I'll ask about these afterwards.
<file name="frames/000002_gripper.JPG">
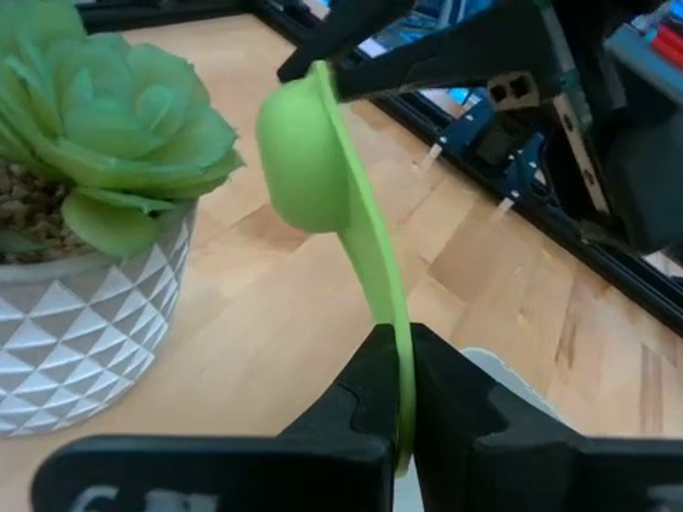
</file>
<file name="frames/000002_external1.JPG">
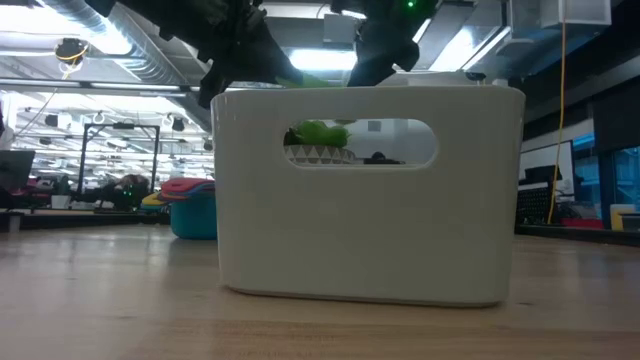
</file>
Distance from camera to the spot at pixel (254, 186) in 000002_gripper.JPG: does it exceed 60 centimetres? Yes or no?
No.

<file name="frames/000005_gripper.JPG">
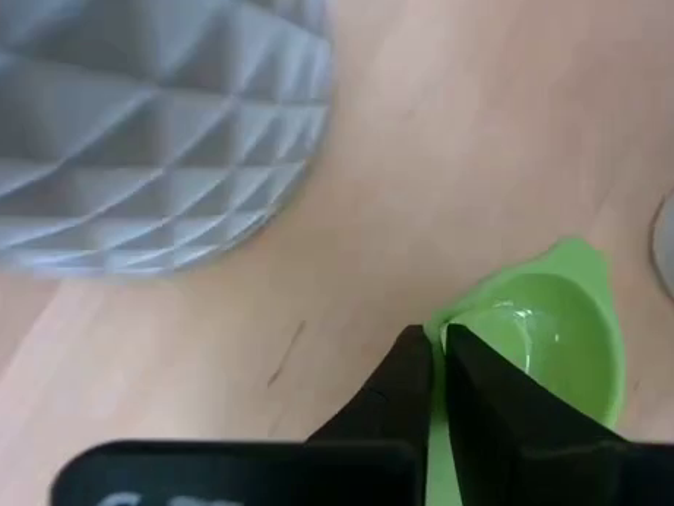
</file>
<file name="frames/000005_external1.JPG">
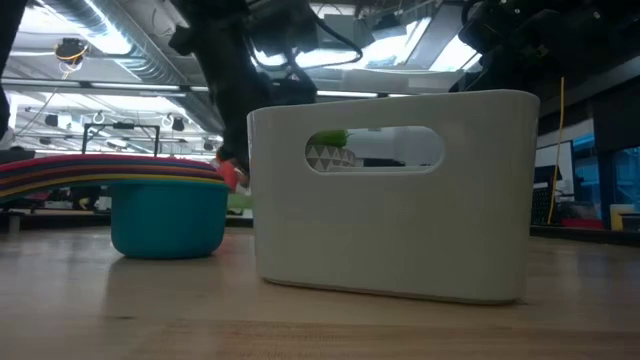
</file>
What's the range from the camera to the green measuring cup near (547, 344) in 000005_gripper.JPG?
From the look of it, the green measuring cup near (547, 344) in 000005_gripper.JPG is 13.9 centimetres from the camera.

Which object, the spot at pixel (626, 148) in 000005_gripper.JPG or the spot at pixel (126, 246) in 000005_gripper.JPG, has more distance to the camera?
Seen from the camera, of the spot at pixel (626, 148) in 000005_gripper.JPG and the spot at pixel (126, 246) in 000005_gripper.JPG the further one is the spot at pixel (626, 148) in 000005_gripper.JPG.

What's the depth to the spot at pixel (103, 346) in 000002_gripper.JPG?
The distance between the camera and the spot at pixel (103, 346) in 000002_gripper.JPG comes out to 18.7 centimetres.

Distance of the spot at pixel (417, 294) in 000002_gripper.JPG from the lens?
The spot at pixel (417, 294) in 000002_gripper.JPG has a depth from the camera of 39.9 centimetres.

